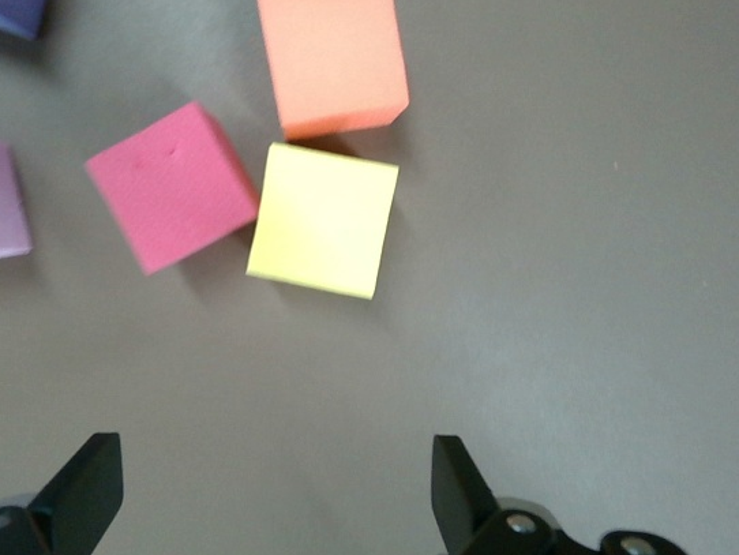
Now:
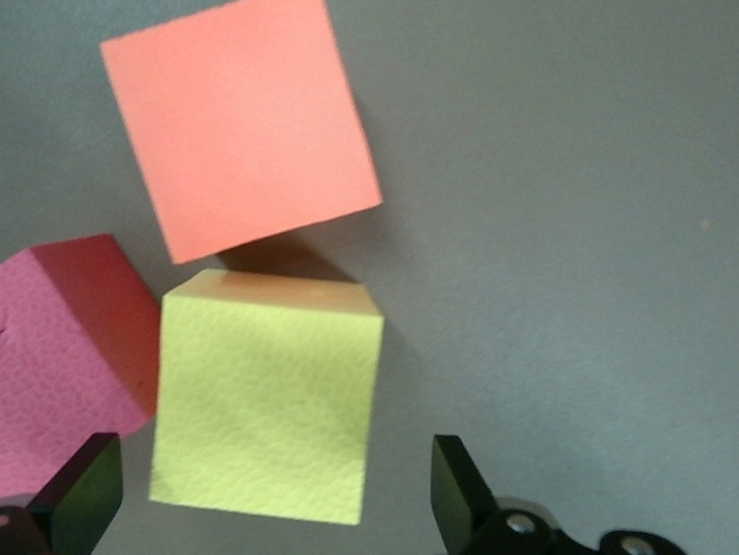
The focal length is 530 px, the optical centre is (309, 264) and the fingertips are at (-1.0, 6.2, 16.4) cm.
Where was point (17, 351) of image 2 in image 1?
[180, 165]
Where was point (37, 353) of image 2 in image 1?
[192, 168]
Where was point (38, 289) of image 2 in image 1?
[197, 128]
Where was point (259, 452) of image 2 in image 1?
[316, 246]
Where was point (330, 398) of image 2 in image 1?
[362, 222]
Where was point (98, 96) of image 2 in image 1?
[224, 29]
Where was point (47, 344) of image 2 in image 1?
[198, 163]
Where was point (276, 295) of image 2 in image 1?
[338, 157]
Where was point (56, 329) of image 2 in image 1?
[205, 154]
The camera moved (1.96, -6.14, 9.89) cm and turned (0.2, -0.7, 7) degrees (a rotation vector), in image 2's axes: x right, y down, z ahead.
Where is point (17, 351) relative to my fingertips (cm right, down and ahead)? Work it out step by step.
In image 1: (180, 165)
Lens distortion: small
Corrected for the turn = (180, 165) rotated by (-0.2, 0.7, -7) degrees = (176, 183)
Shift in y = 183 - 351 = -168 px
Pixels from centre = 183 - 264 = -81 px
Depth = (focal length * move down - pixels from centre * move ahead) / shift = (530 * (-6.14) - (-81) * 9.89) / (-168) = (-3254.2 - (-801.09)) / (-168) = -2453.11 / (-168) = 14.6 cm
Right of the camera = (x - centre x) * depth / focal length = (17 - 309) * 14.6 / 530 = -8.0 cm
Down from the camera = (y - centre y) * depth / focal length = (351 - 264) * 14.6 / 530 = 2.4 cm
Offset = (right, down, depth) - fingertips = (-8.0, 2.4, 14.6) - (-1.0, 6.2, 16.4) = (-7.0, -3.8, -1.8) cm
Between the fingers? no
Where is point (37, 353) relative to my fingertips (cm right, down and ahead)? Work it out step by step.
In image 1: (192, 168)
Lens distortion: small
Corrected for the turn = (192, 168) rotated by (-0.2, 0.7, -7) degrees = (188, 185)
Shift in y = 185 - 353 = -168 px
Pixels from centre = 185 - 264 = -79 px
Depth = (focal length * move down - pixels from centre * move ahead) / shift = (530 * (-6.14) - (-79) * 9.89) / (-168) = (-3254.2 - (-781.31)) / (-168) = -2472.89 / (-168) = 14.7 cm
Right of the camera = (x - centre x) * depth / focal length = (37 - 309) * 14.7 / 530 = -7.5 cm
Down from the camera = (y - centre y) * depth / focal length = (353 - 264) * 14.7 / 530 = 2.5 cm
Offset = (right, down, depth) - fingertips = (-7.5, 2.5, 14.7) - (-1.0, 6.2, 16.4) = (-6.5, -3.7, -1.7) cm
Between the fingers? no
